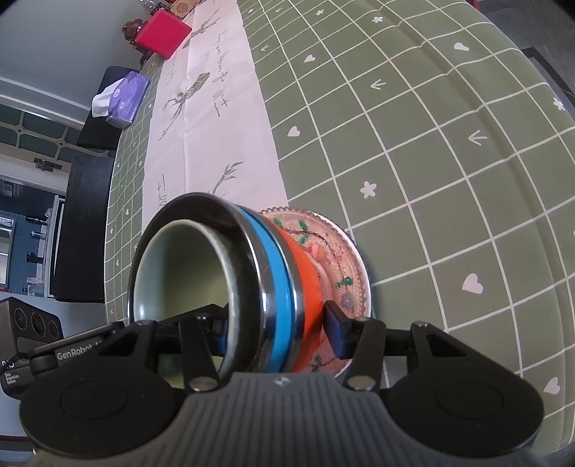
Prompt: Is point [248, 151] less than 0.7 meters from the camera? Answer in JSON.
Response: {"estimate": true}

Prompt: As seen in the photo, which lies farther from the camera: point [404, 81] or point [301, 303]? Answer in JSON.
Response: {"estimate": "point [404, 81]"}

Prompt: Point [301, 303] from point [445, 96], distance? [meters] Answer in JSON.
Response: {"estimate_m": 0.206}

